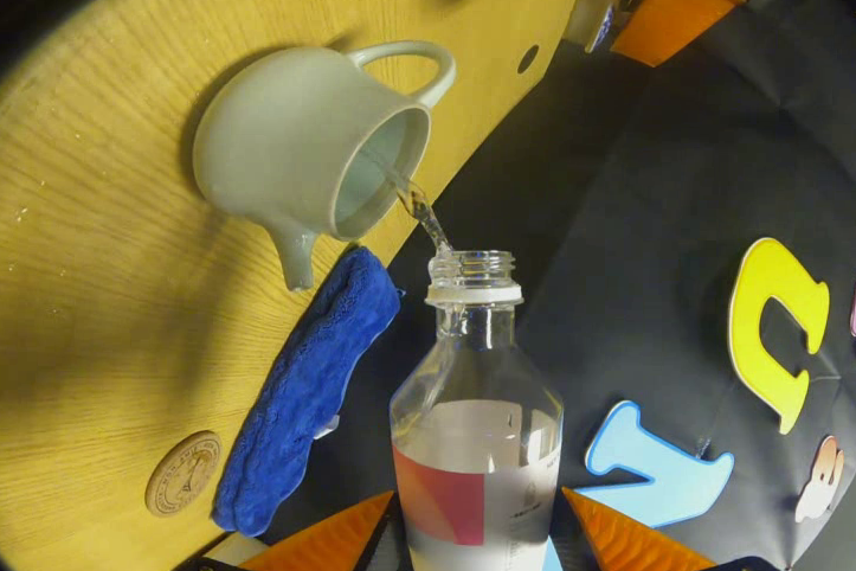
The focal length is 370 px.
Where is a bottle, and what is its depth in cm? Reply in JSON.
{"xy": [475, 408], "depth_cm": 10.2}
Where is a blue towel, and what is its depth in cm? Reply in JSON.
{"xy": [275, 449], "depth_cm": 30.4}
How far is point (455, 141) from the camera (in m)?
0.40
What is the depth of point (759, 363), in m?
0.47
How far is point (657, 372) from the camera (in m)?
0.46
